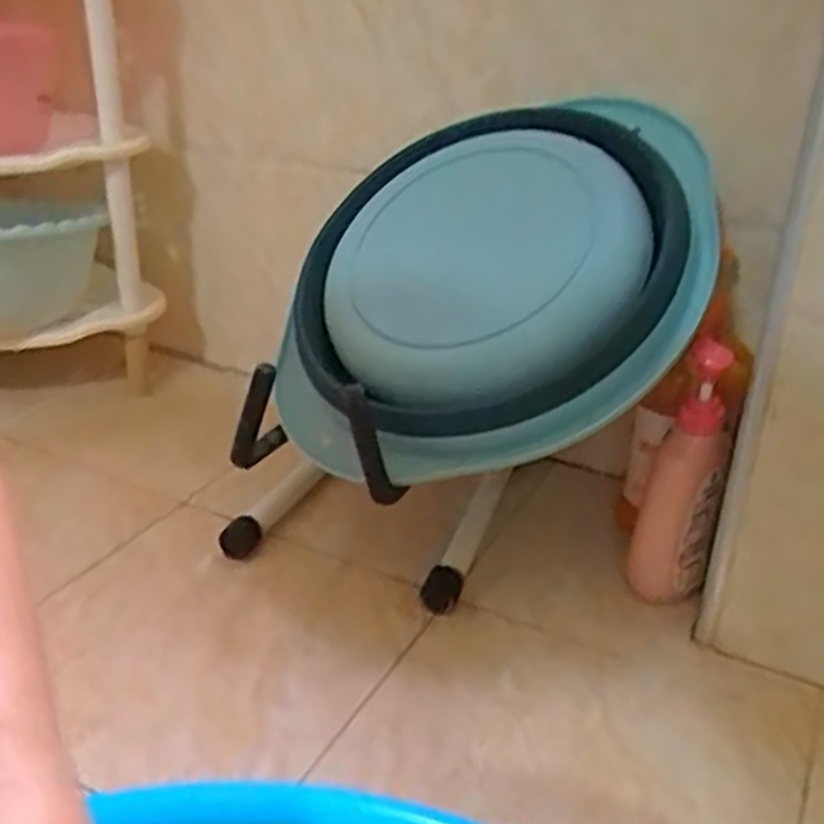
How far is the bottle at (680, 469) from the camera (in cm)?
74.8
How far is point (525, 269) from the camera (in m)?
0.709
